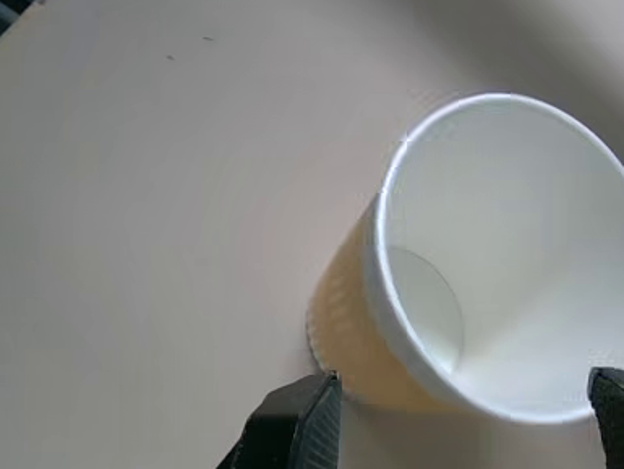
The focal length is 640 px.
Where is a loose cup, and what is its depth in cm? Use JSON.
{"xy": [512, 260], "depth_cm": 18.8}
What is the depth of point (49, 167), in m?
0.18
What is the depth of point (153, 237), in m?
0.19
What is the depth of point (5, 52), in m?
0.18
